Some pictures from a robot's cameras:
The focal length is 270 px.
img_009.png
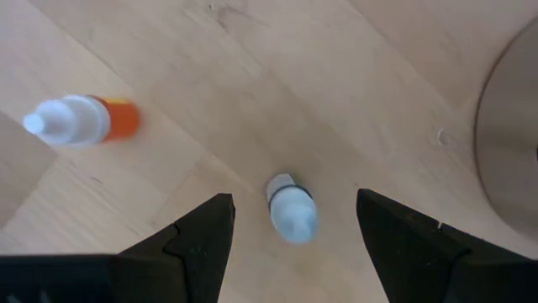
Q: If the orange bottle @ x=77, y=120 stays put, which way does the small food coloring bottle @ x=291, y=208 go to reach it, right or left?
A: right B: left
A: B: left
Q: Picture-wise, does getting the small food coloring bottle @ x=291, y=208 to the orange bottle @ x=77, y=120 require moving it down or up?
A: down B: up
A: B: up
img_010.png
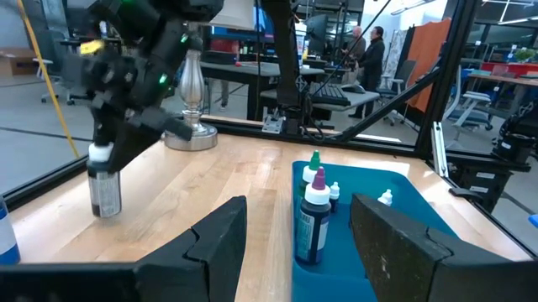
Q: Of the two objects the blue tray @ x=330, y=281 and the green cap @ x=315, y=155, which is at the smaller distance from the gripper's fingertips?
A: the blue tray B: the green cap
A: A: the blue tray
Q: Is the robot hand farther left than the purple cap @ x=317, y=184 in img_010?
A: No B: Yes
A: B: Yes
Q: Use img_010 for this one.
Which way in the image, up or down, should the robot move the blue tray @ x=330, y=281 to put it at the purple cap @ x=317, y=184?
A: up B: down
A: A: up
